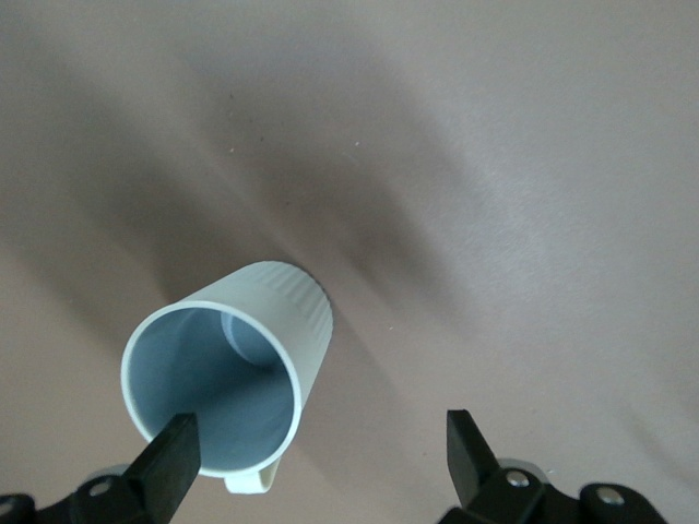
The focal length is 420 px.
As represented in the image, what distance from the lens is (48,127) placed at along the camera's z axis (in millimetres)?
256

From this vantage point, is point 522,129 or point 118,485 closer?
point 118,485

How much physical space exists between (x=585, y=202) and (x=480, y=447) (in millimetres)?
162

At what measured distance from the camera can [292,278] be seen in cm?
23.8

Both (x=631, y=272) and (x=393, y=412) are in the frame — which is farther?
(x=393, y=412)

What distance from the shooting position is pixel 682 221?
221 mm

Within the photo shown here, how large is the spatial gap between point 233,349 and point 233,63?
168 mm

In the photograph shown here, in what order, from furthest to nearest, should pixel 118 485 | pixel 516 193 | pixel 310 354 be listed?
pixel 516 193 → pixel 310 354 → pixel 118 485

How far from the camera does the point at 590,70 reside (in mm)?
211

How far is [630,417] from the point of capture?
0.249 metres

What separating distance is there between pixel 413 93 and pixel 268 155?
0.088 meters

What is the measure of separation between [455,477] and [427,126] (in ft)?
0.560

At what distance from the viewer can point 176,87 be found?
0.241 meters

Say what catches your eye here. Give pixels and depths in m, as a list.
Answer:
- cup (235, 367): 0.257 m

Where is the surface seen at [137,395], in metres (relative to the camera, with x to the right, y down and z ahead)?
(-0.099, 0.061, 0.192)

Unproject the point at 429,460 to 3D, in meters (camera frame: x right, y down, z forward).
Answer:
(0.050, 0.128, 0.274)

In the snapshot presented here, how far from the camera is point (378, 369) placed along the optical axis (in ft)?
0.867

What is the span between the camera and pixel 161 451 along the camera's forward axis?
0.121m
